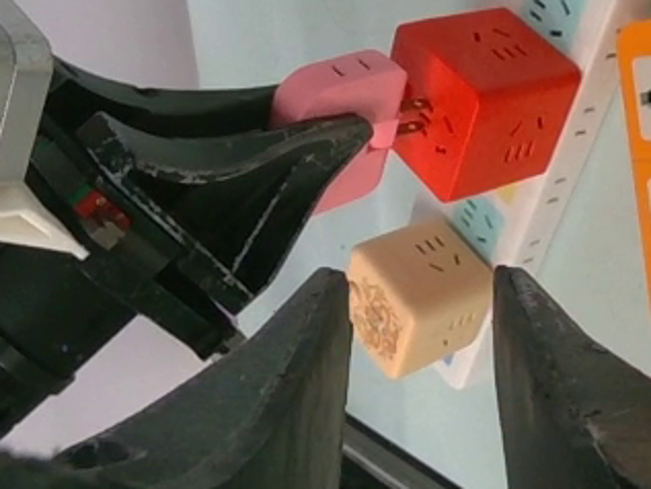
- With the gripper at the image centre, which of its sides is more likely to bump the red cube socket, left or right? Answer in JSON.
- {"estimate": "right"}
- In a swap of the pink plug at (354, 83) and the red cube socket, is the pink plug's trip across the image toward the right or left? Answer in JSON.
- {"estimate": "right"}
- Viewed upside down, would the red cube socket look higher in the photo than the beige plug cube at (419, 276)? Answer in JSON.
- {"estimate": "no"}
